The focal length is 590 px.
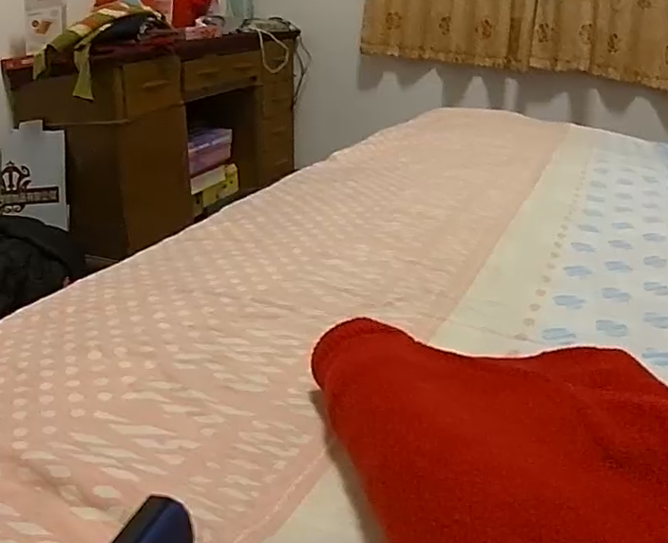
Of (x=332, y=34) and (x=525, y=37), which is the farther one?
(x=332, y=34)

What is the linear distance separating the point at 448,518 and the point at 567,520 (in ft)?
0.14

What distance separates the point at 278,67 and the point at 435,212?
1938 mm

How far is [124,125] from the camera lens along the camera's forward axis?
1631 millimetres

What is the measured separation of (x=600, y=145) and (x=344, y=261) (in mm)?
858

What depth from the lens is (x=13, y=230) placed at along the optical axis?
164.4 cm

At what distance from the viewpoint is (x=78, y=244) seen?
6.087ft

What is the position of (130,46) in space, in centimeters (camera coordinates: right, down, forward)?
(-62.1, -67.2, 157.1)

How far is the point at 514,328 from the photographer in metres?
0.41

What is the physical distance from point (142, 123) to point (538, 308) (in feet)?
5.08

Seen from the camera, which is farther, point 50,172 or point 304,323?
point 50,172

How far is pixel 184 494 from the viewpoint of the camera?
246 mm

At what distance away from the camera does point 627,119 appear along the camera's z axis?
204.4 centimetres

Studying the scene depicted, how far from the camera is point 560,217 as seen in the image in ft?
2.10

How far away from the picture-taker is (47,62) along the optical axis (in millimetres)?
1583

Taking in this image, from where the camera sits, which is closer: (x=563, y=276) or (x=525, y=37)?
(x=563, y=276)

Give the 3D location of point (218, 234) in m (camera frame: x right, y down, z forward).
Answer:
(-0.128, -0.042, 0.630)

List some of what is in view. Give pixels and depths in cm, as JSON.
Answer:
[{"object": "folded red knit garment", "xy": [560, 542], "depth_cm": 16.4}, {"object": "polka-dot bedspread", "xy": [181, 370], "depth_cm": 34.5}]
